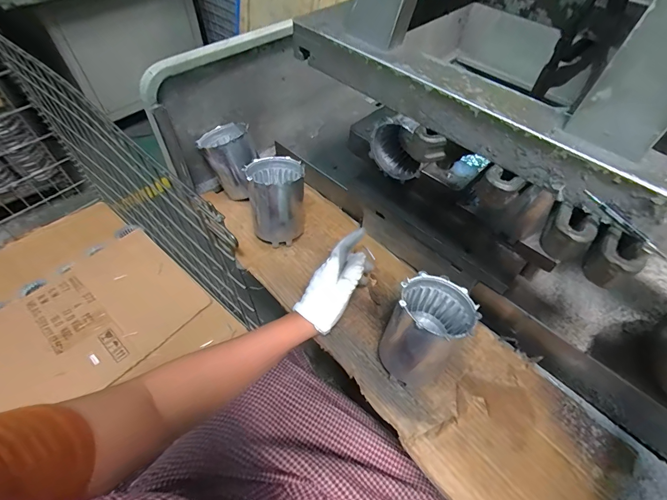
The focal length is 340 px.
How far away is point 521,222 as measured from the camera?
461 mm

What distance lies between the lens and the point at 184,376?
15.45 inches

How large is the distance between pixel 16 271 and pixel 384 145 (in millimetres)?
1253

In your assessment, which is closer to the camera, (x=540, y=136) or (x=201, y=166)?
(x=540, y=136)

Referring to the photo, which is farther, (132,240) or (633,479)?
(132,240)

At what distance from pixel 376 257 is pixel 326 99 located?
0.41 m

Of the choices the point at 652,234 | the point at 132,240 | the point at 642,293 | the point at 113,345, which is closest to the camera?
the point at 652,234

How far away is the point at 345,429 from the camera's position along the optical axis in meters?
0.63

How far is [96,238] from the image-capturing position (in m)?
1.10

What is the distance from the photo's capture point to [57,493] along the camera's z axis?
0.786 feet

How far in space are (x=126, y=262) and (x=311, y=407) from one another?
71.0 cm

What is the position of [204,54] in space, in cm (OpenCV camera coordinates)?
(-19.5, -29.8, 52.1)

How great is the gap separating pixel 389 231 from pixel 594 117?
330mm

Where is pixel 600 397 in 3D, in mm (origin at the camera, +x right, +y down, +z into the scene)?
(367, 203, 472)

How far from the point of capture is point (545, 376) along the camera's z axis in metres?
0.47

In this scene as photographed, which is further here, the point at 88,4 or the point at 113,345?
the point at 88,4

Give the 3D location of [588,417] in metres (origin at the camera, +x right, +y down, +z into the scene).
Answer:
(0.330, 0.217, 0.444)

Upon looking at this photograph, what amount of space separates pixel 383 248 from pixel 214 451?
16.14 inches

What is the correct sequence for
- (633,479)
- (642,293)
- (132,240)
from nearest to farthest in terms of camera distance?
(633,479) → (642,293) → (132,240)

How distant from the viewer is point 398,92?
1.097 ft

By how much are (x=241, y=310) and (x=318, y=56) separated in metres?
0.67

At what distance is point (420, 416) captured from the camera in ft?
1.43

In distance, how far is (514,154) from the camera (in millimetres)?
289
